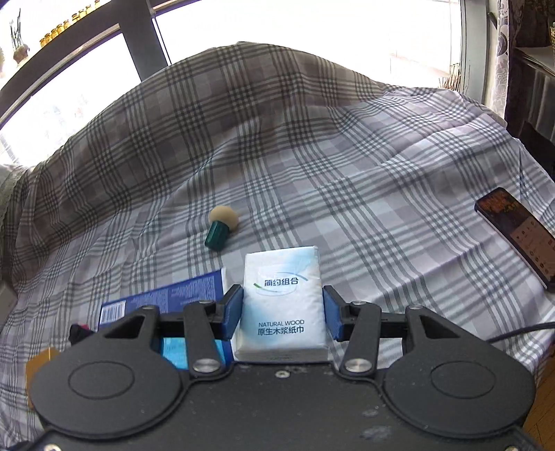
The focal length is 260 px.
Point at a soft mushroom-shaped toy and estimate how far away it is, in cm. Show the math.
Position in the image: (224, 220)
Edge pixels: (218, 250), (225, 206)
Apparent size = sqrt((225 - 218)^2 + (250 - 206)^2) = 45 px
Physical size: about 5.8 cm
Distance from the camera = focal length * physical size / apparent size = 260 * 5.8 / 45 = 33.5 cm
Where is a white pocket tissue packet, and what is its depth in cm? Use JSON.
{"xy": [282, 326], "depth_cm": 12.0}
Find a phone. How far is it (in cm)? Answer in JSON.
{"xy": [500, 209], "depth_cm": 26.3}
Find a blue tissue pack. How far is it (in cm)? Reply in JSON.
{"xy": [211, 287], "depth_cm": 22.1}
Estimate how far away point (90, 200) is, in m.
0.43
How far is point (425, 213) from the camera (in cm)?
29.2
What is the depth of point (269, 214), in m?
0.34
